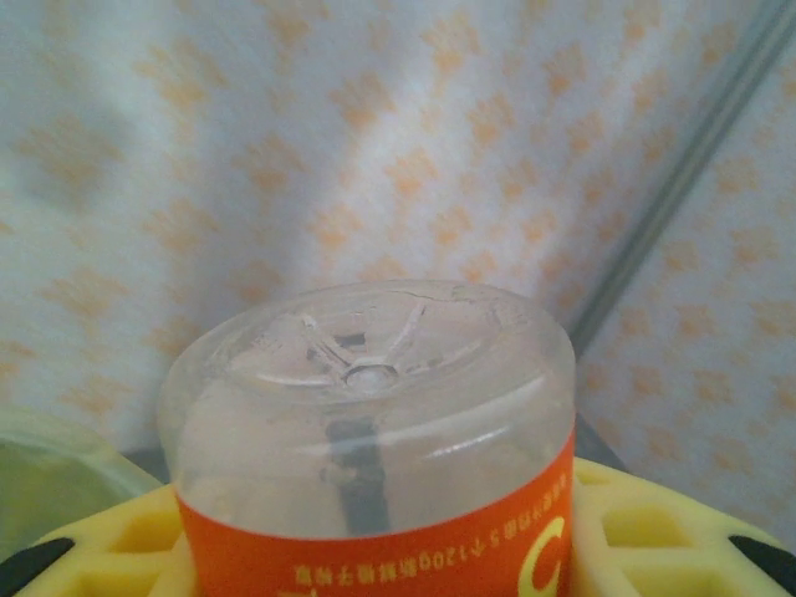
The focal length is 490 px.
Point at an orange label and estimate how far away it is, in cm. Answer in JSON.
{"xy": [504, 550], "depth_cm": 5.4}
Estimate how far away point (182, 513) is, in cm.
6.1
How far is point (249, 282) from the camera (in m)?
0.477
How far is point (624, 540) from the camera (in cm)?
6.4
